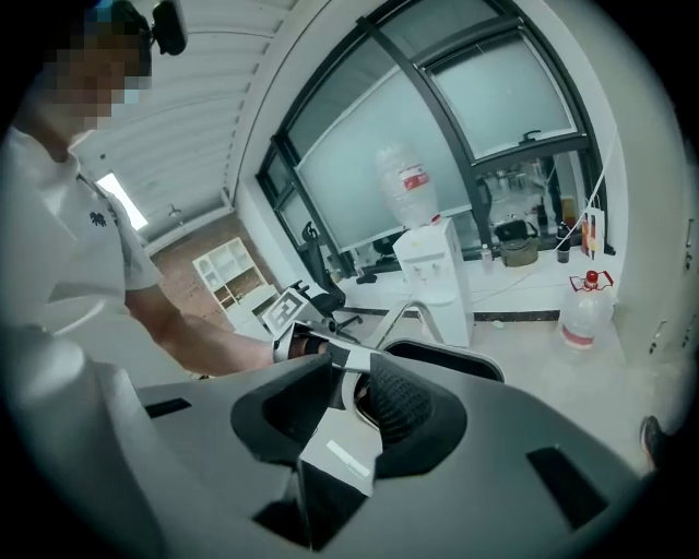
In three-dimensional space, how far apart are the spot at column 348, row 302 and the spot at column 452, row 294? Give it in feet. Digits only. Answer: 4.8
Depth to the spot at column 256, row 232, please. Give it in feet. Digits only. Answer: 9.3
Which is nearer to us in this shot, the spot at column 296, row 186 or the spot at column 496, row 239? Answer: spot at column 496, row 239
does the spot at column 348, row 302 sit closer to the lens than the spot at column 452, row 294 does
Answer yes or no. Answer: No
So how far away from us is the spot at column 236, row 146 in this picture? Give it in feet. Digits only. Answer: 5.4
